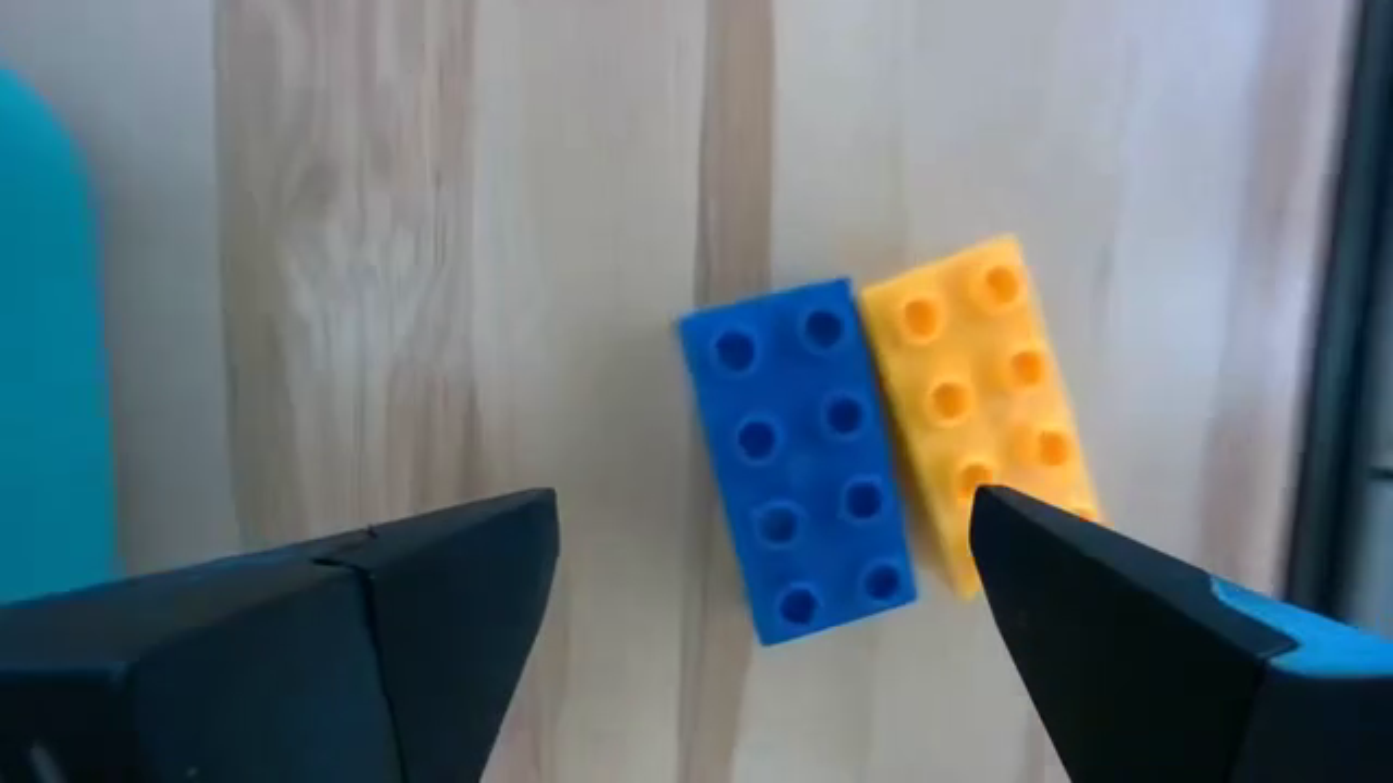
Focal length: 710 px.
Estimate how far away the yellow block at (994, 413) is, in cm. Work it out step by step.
Physical span ≈ 3.2 cm
Edge pixels: (900, 443), (1065, 392)
Apparent span = √((1065 − 900)² + (443 − 392)²) = 173 px
Depth = focal length × physical span ÷ apparent span = 710 × 3.2 ÷ 173 = 13.1 cm
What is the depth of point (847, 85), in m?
0.142
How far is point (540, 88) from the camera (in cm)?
13.5
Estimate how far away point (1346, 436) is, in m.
0.164
